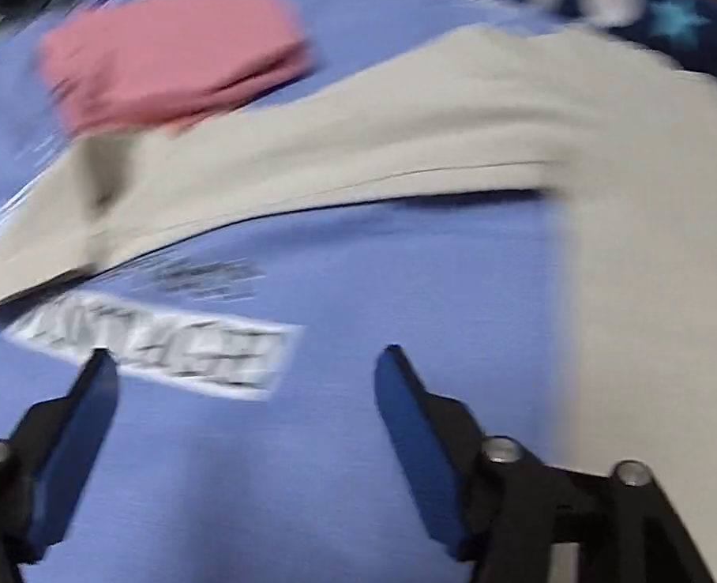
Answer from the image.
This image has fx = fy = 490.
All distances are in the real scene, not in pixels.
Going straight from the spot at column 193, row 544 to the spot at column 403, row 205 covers 15.4 centimetres.
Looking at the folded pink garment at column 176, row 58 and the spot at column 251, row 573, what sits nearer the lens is the spot at column 251, row 573.
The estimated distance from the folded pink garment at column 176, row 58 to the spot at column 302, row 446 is 32.3 centimetres.
